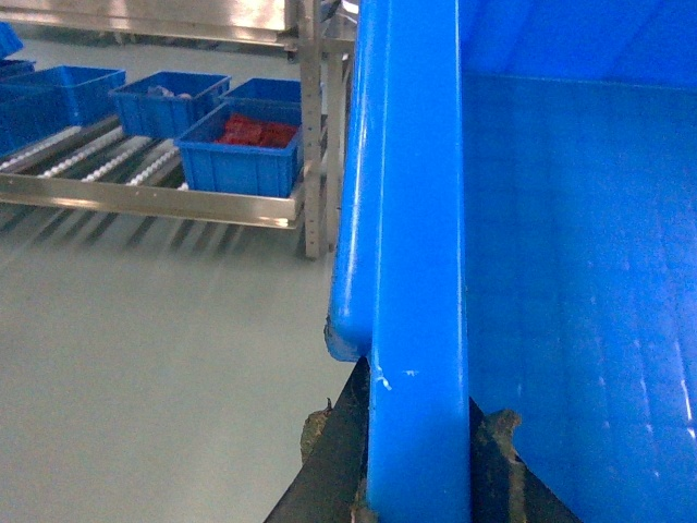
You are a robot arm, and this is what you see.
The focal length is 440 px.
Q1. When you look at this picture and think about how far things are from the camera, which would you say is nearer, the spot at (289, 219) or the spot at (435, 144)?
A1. spot at (435, 144)

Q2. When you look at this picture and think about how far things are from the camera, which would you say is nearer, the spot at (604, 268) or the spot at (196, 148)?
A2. spot at (604, 268)

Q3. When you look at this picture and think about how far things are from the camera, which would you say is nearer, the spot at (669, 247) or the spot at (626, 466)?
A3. spot at (626, 466)

